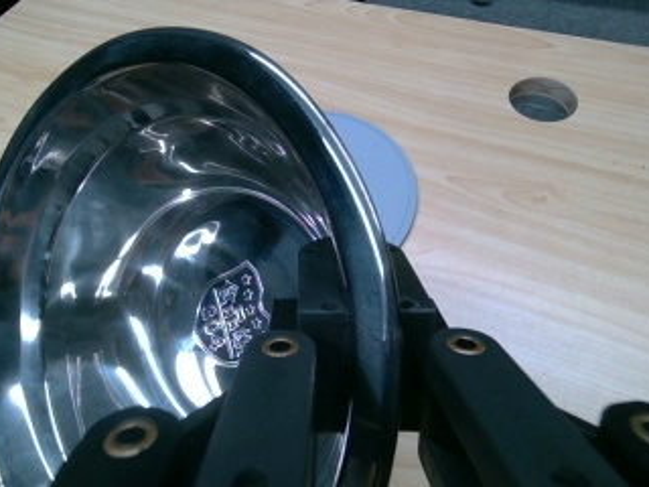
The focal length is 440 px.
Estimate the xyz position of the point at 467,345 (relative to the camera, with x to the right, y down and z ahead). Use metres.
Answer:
(0.023, 0.017, 0.072)

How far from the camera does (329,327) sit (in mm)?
75

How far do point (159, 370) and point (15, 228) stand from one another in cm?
7.4

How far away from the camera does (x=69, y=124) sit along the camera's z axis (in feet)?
0.455

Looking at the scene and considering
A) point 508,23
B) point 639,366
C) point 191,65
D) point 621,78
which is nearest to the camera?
point 191,65

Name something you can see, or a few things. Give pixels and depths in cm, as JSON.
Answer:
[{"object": "grey disc", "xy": [380, 169], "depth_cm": 31.6}, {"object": "bowl", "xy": [165, 252], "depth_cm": 16.9}]

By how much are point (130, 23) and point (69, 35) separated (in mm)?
62

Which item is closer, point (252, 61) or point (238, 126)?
point (252, 61)

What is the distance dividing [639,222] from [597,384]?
11.5 centimetres

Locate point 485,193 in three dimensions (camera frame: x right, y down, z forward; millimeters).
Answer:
(110, -34, 303)

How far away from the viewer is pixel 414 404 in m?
0.078

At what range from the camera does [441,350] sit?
70mm

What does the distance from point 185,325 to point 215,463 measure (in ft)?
0.408

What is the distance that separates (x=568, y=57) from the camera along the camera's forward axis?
36.5 cm

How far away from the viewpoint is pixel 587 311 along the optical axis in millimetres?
257

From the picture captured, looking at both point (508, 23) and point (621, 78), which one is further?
point (508, 23)

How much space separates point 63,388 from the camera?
0.164 metres

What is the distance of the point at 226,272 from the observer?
6.38 inches
